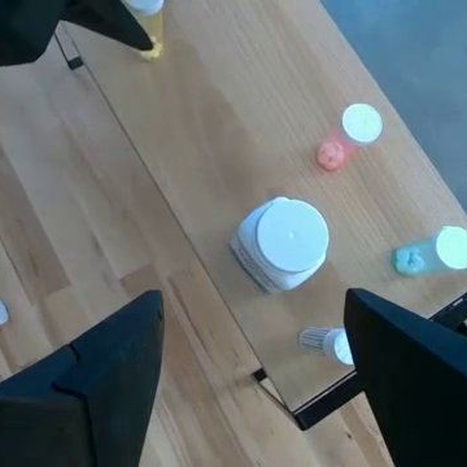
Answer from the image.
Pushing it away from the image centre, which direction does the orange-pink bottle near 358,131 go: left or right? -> Right
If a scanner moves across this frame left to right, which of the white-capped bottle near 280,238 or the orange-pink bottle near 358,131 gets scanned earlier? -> The white-capped bottle
